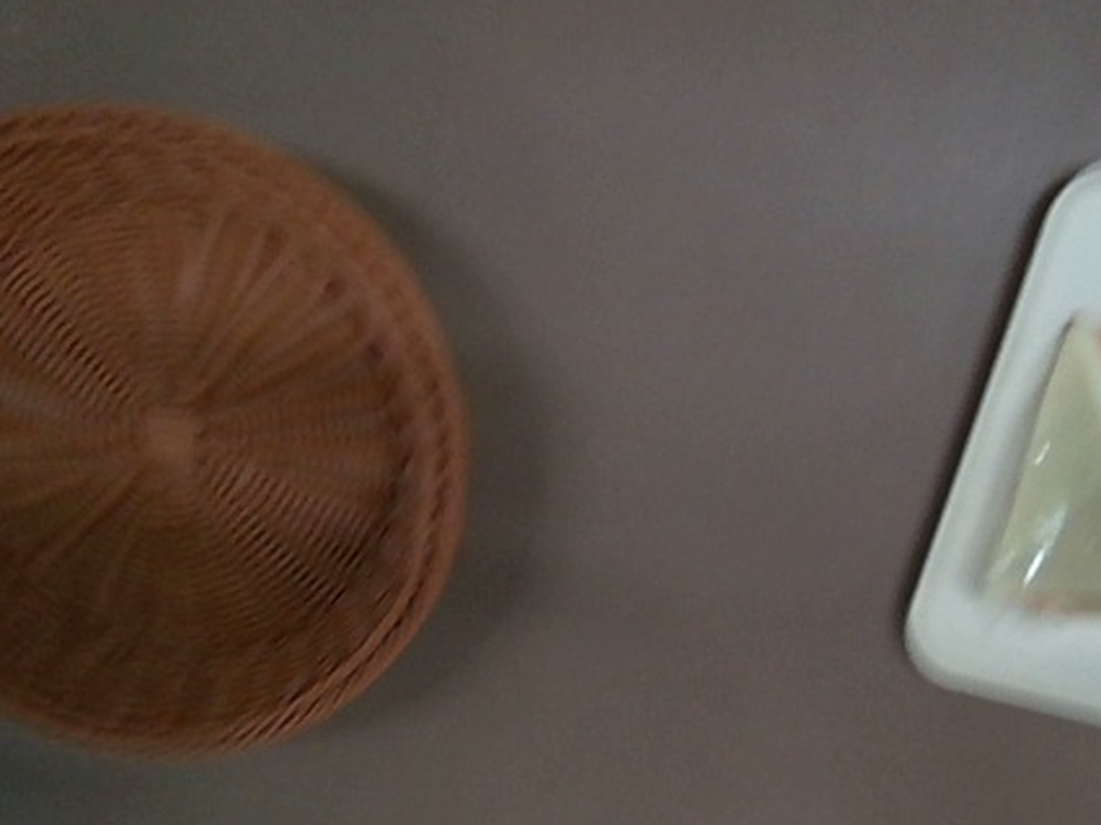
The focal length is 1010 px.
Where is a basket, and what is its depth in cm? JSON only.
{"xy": [143, 428], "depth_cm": 47.6}
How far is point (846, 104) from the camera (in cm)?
46.4
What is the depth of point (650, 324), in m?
0.482
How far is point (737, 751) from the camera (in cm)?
52.7
